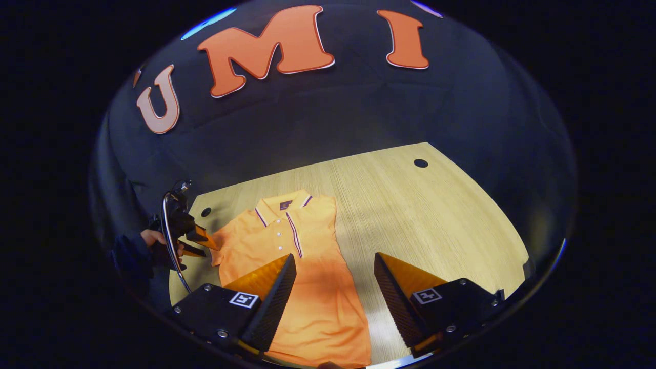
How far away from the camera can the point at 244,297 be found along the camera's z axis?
0.062 metres

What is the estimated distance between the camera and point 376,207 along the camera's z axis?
1.326 feet

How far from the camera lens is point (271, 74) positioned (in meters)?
0.307

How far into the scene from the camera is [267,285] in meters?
0.088

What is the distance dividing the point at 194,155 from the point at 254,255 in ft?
1.579

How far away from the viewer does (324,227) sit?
1.214 ft

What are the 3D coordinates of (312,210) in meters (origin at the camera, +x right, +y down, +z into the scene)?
(-0.043, 0.063, 0.419)

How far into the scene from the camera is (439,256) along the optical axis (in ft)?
0.861

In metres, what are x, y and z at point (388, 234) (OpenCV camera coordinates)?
(0.132, 0.117, 0.337)

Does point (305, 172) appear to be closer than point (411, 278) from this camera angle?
No

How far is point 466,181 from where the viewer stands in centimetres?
40.1

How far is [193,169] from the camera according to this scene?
0.504 metres

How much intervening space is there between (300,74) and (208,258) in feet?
2.067

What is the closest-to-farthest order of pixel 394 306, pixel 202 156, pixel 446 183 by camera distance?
pixel 394 306 → pixel 446 183 → pixel 202 156

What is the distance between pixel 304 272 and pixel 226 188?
528 millimetres

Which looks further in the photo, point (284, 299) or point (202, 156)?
point (202, 156)

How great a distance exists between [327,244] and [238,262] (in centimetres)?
23.4

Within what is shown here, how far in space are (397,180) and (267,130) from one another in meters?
0.436

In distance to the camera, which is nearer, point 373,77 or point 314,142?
point 373,77

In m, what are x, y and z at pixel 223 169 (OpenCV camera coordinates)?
(-0.411, -0.083, 0.539)

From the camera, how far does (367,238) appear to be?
1.122ft

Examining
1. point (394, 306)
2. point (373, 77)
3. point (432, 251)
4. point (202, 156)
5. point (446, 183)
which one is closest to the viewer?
point (394, 306)

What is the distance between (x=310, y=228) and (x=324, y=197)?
0.116 meters
